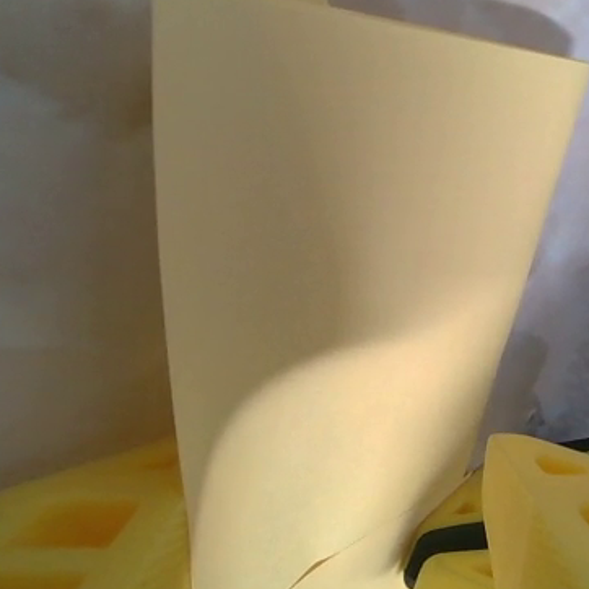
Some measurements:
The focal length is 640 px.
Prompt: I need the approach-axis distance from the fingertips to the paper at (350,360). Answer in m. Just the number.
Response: 0.01

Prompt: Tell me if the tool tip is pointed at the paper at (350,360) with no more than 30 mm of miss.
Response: yes

